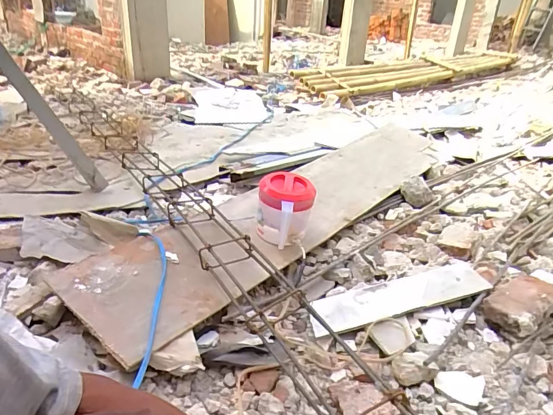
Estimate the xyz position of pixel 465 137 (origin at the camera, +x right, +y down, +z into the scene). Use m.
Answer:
(0.978, -0.361, 2.124)

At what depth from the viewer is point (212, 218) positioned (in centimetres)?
105.1

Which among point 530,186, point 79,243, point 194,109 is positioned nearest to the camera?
point 79,243

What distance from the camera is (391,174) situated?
1.391m

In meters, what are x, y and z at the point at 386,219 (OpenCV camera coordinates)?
(0.340, 0.037, 1.273)

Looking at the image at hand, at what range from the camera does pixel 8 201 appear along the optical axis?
1195mm

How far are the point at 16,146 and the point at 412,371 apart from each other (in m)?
1.491

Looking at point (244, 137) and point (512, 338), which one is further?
point (244, 137)

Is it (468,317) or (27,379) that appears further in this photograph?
(468,317)

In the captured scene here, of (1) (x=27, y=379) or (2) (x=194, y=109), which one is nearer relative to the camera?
(1) (x=27, y=379)

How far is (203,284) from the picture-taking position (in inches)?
34.02

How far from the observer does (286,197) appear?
0.962 meters

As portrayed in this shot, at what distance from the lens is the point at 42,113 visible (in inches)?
41.54

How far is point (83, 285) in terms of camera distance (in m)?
0.820

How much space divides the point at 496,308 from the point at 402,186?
548mm

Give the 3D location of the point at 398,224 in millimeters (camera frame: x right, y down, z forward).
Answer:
(360, 51, 1216)

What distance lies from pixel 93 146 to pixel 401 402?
55.45 inches

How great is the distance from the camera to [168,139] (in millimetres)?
1674

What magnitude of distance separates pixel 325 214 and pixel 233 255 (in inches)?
14.49

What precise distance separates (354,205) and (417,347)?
20.01 inches

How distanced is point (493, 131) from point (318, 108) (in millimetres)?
977

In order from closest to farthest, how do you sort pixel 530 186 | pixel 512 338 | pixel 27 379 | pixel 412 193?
1. pixel 27 379
2. pixel 512 338
3. pixel 412 193
4. pixel 530 186

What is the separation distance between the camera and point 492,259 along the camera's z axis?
1097mm
